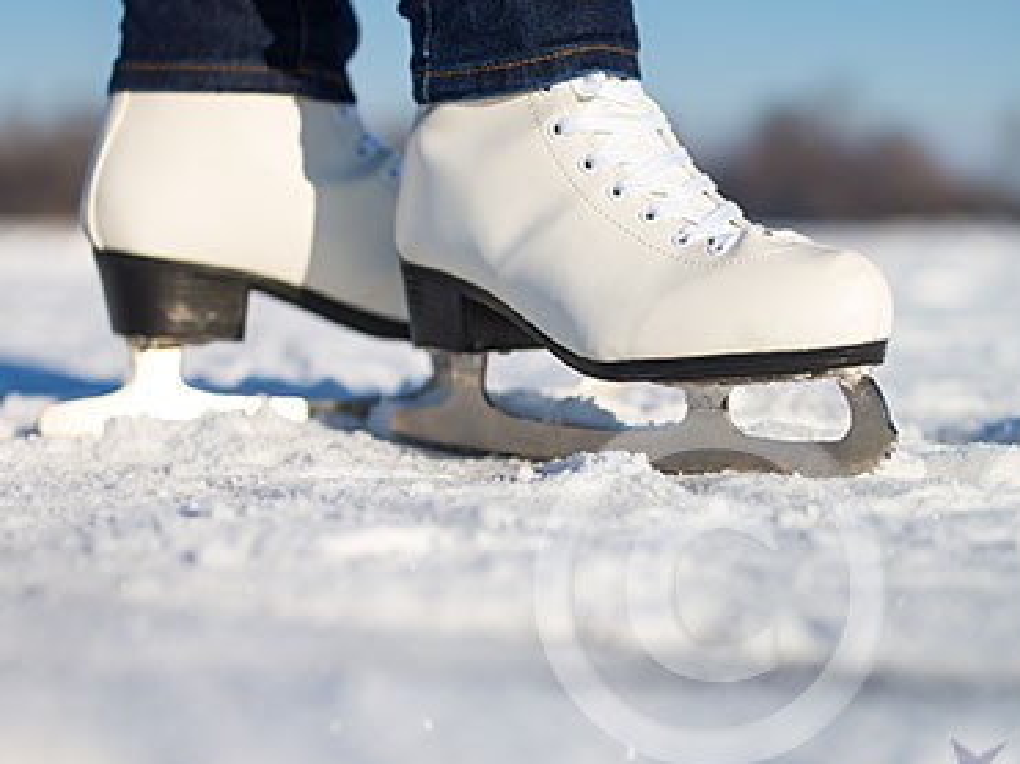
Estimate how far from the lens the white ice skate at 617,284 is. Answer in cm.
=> around 114.4 cm
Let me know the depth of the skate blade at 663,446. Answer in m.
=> around 1.168 m
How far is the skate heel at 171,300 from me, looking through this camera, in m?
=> around 1.325 m
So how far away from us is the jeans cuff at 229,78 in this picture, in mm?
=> around 1317 mm
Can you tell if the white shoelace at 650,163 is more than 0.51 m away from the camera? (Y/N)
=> Y
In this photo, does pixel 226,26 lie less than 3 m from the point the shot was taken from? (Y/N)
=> Y
